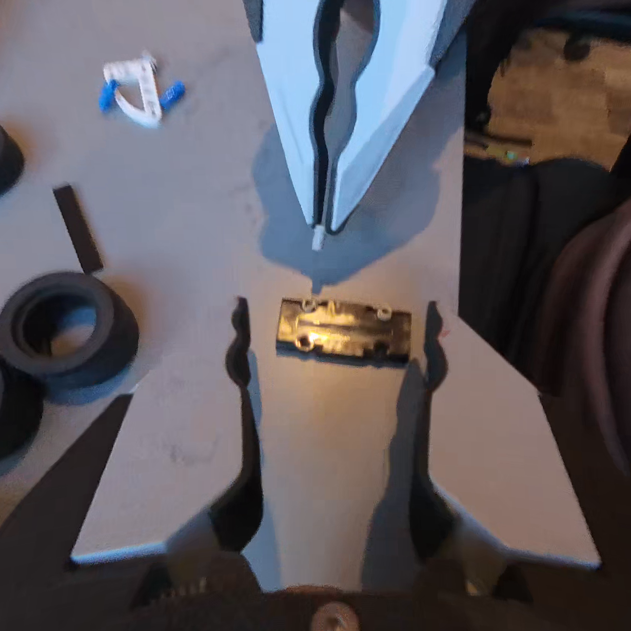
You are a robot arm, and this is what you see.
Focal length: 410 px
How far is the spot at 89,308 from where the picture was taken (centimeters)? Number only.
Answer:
18.4
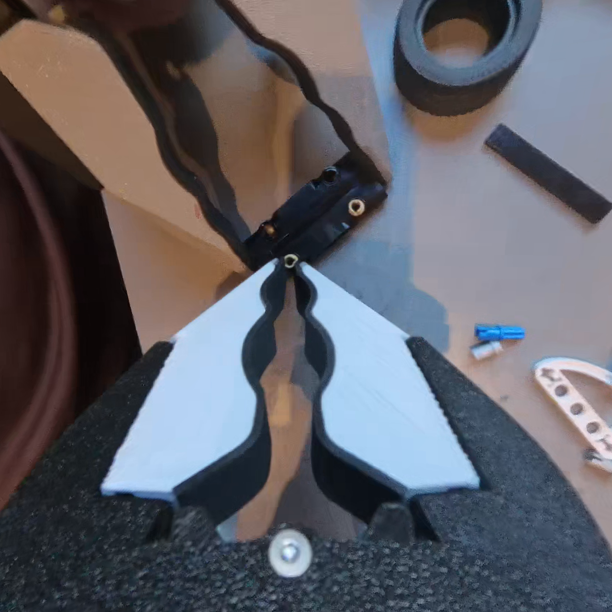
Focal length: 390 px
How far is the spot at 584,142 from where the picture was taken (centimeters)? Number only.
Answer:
13.8
